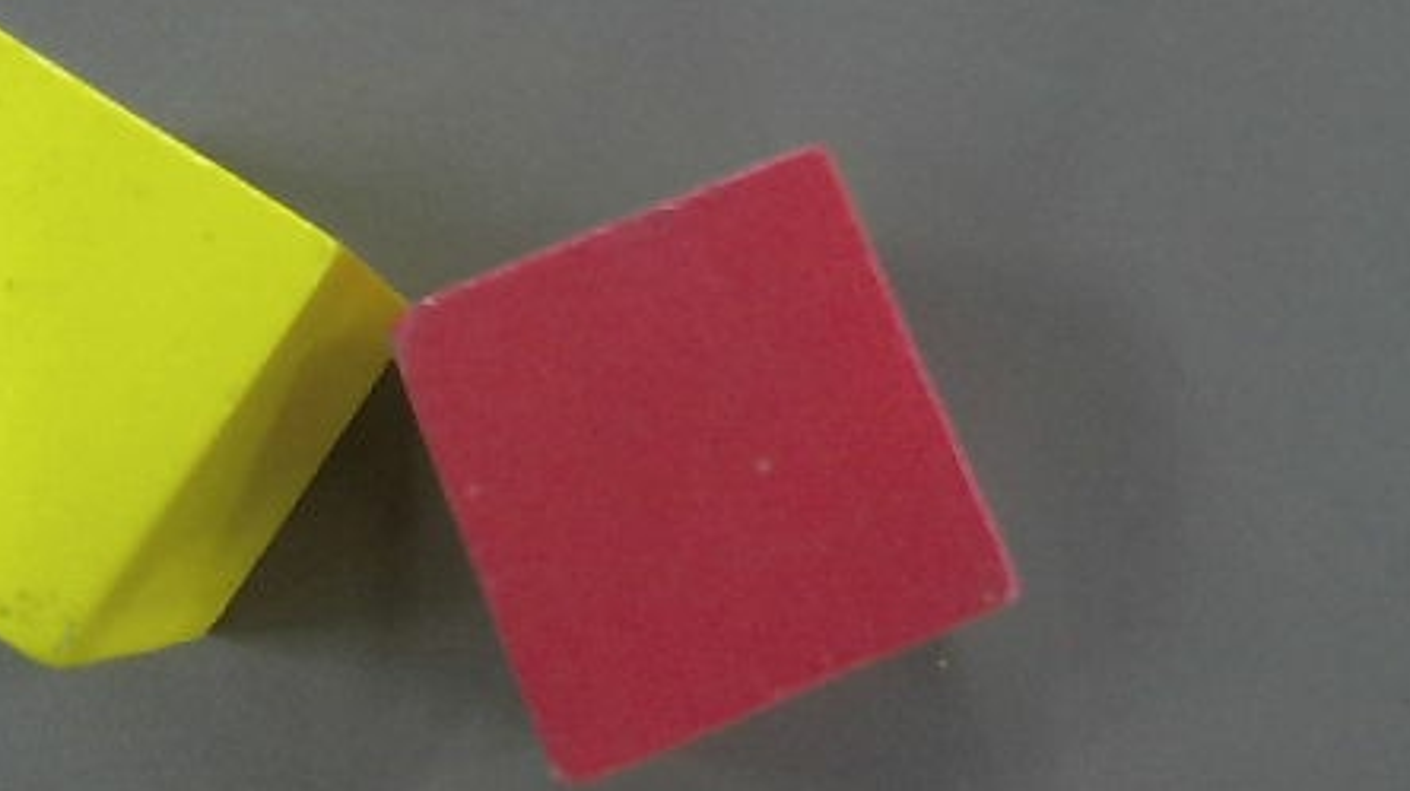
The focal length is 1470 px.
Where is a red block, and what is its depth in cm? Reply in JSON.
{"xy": [712, 490], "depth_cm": 14.5}
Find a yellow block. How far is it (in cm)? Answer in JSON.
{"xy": [42, 354], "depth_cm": 14.8}
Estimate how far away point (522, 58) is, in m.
0.206
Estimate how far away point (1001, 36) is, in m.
0.207
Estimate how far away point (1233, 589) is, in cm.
19.4
